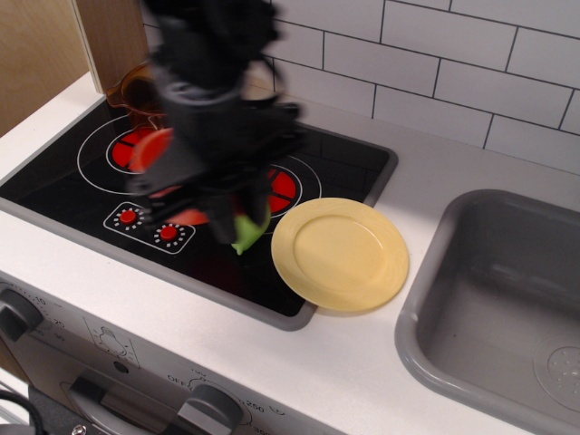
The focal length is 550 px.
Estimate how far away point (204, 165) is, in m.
0.28
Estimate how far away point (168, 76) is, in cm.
24.9
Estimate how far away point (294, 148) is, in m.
0.32
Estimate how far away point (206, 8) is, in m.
0.22
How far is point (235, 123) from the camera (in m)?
0.27
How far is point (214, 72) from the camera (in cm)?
23.3
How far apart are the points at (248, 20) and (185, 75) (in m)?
0.04
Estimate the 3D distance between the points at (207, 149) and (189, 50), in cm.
5.5
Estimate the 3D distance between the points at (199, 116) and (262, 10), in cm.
5.4
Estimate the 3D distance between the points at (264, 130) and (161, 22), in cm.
8.4
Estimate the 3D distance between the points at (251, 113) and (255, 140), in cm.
2.1
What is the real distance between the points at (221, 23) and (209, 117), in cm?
5.3
